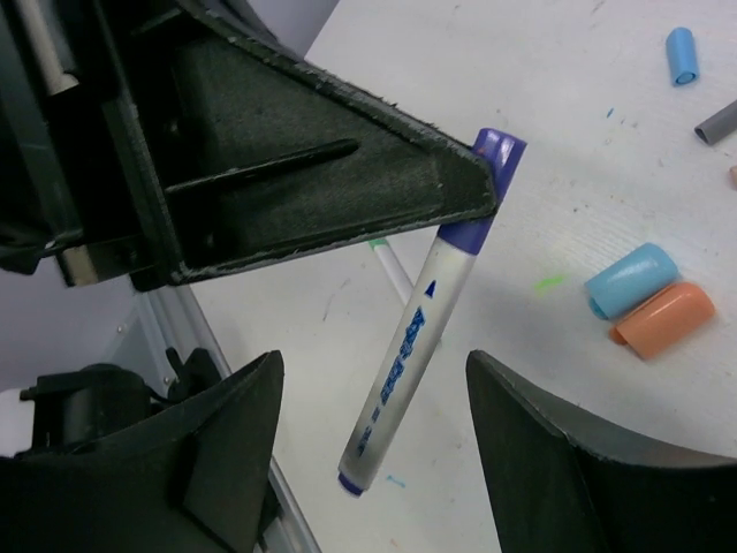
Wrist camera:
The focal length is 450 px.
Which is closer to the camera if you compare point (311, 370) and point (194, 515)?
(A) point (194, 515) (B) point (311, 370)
A
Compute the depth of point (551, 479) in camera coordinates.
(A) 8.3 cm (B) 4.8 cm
A
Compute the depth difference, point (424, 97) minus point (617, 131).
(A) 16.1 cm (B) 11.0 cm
B
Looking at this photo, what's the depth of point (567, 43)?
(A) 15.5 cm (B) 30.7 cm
B
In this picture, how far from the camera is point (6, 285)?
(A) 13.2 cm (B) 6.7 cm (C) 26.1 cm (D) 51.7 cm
D
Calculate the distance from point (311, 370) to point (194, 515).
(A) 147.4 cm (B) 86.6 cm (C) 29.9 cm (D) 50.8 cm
C
